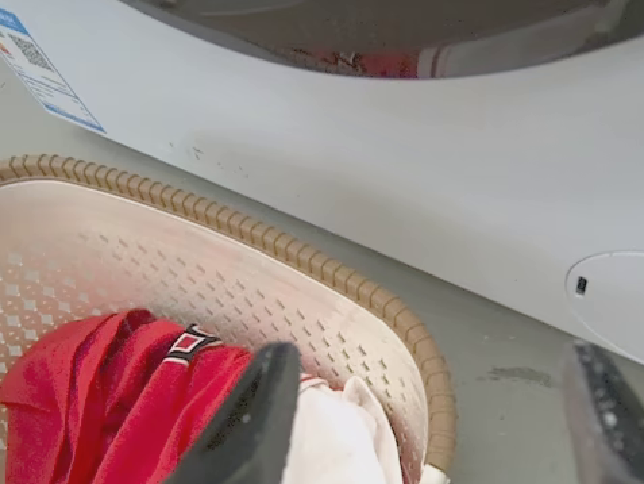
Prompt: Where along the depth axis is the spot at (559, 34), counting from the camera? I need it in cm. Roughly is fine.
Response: 17 cm

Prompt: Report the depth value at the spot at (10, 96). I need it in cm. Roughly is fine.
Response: 66 cm

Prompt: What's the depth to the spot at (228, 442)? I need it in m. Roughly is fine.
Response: 0.09 m

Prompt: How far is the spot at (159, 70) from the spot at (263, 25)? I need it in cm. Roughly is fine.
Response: 18 cm

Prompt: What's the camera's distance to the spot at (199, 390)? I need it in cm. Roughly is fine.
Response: 35 cm

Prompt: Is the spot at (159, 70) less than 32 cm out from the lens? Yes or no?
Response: no

